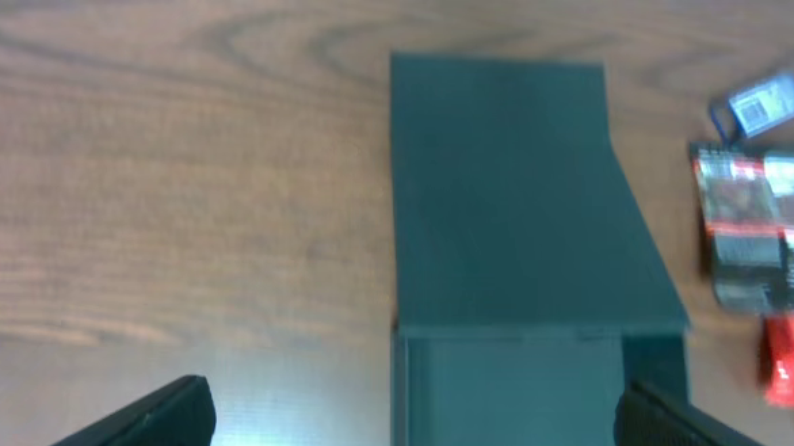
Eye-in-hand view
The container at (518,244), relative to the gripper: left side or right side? Right.
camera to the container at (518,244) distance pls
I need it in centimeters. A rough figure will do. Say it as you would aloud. Thirty-two centimetres.
